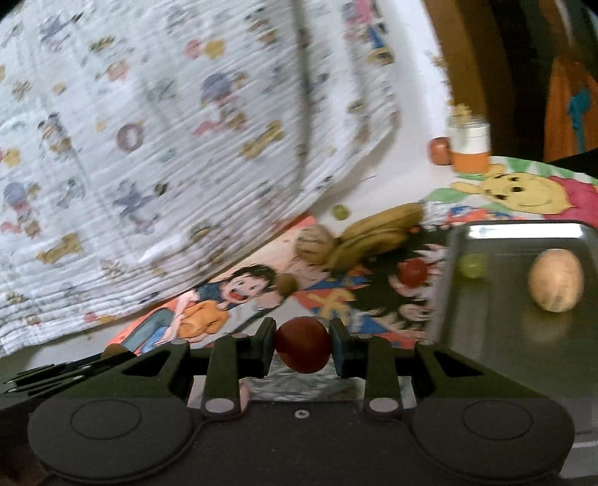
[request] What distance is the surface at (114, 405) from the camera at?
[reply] 0.047 meters, roughly.
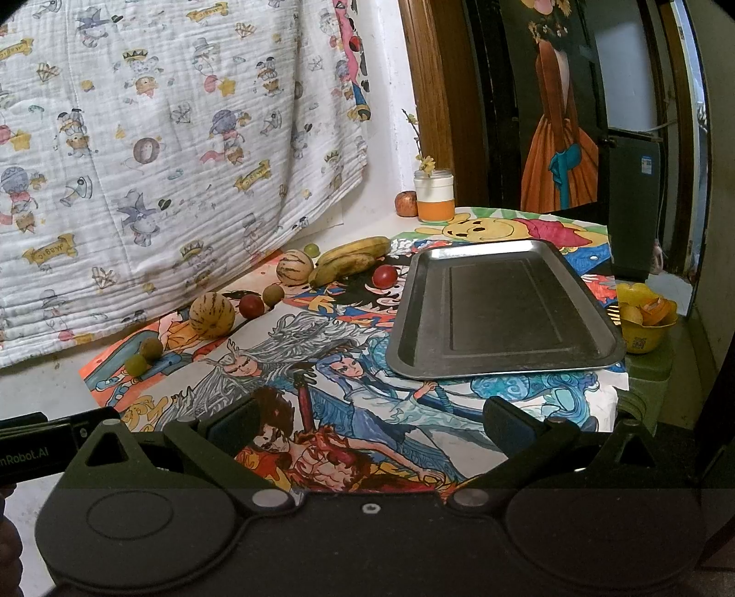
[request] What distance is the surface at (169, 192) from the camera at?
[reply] 0.366 meters, roughly.
